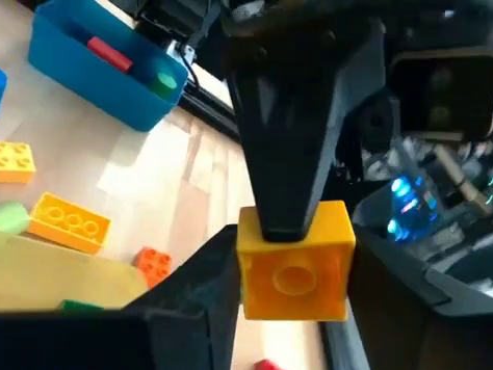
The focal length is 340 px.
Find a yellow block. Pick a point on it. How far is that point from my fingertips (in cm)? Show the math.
Where the fingertips would meet: pixel (286, 245), depth ≈ 10.9 cm
Yellow block: pixel (9, 161), depth ≈ 29.8 cm
Ahead = object depth - fingertip depth = 29.8 - 10.9 = 18.9 cm
Right of the fingertips ≈ -22.8 cm
Down from the fingertips ≈ -4.2 cm
Straight-line distance = sqrt(ahead^2 + right^2 + down^2) = sqrt(18.9^2 + (-22.8)^2 + (-4.2)^2) = 29.9 cm
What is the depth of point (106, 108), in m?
0.447
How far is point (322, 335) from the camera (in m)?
0.461
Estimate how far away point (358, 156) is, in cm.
17.2
